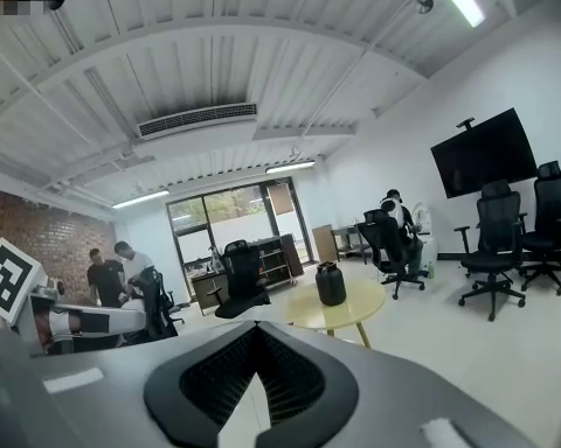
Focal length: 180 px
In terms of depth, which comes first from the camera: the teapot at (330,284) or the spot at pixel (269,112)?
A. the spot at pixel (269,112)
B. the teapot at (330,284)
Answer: B
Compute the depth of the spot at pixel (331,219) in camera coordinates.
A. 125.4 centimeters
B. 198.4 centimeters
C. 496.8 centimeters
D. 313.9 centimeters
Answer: C
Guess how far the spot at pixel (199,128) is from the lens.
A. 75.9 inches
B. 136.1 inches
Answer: A
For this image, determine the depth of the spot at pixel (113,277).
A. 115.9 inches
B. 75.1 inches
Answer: B
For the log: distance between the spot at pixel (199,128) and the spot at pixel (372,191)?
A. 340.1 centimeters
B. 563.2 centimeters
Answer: A
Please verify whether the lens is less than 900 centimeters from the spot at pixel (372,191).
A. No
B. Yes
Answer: B
